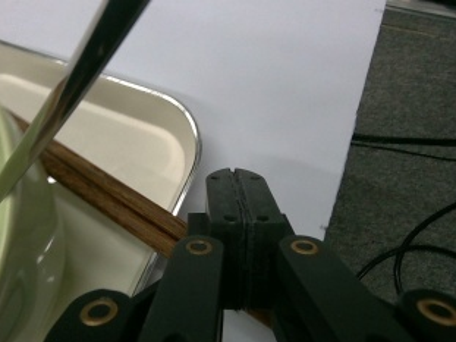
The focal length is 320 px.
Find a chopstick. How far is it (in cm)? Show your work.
Pixel: (131, 209)
Endpoints: (101, 211), (121, 182)
Size in the image = √((121 - 101)² + (211 - 182)²) = 35 px
True size ≈ 1.4 cm
Depth = focal length × true size / size in the image = 320 × 1.4 / 35 = 12.8 cm
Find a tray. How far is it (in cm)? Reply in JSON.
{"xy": [131, 131], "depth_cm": 15.1}
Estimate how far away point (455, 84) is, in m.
0.89
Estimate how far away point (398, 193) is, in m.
0.79
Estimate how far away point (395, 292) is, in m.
0.70
